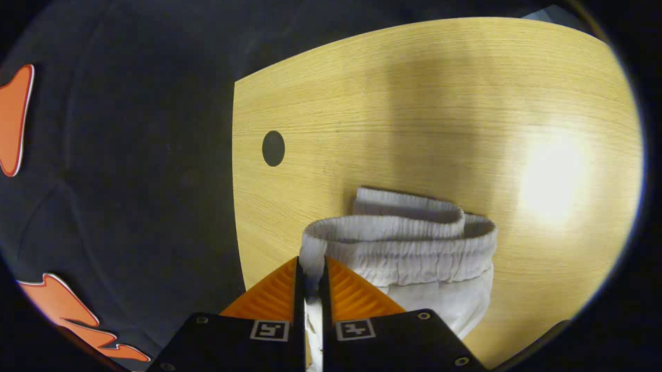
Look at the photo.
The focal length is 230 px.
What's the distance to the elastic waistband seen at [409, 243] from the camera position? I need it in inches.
6.1 in
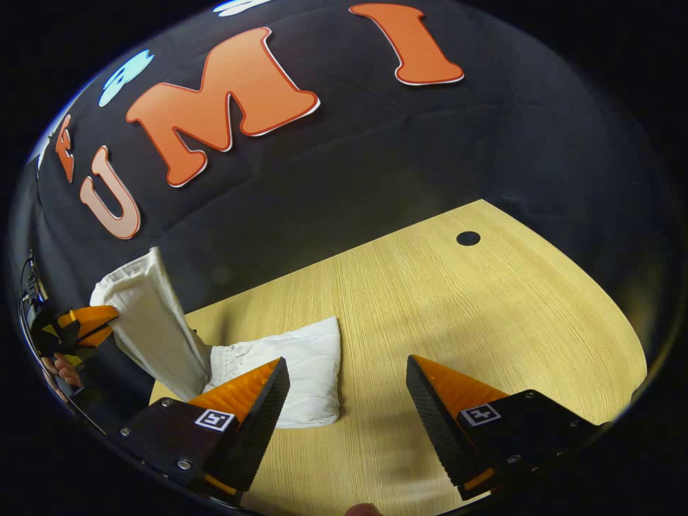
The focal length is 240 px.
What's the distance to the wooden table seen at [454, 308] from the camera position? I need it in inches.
12.9 in
